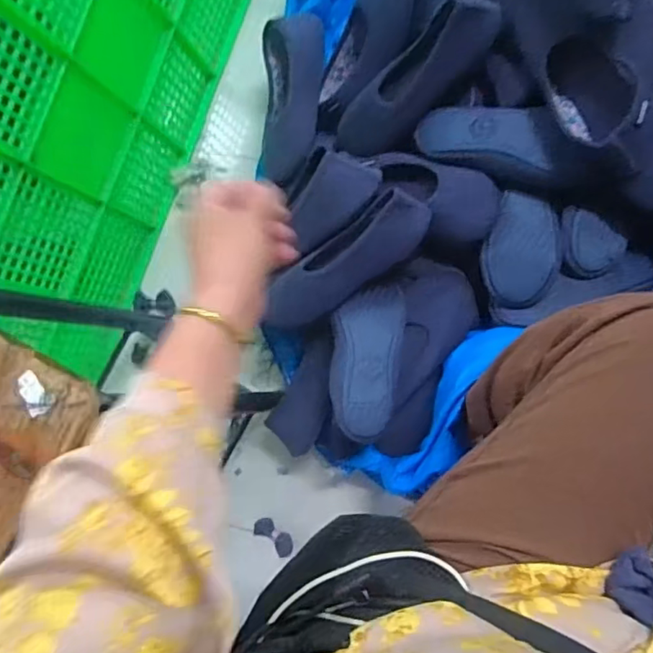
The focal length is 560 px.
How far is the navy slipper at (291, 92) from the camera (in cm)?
86.3
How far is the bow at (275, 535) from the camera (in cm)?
89.0
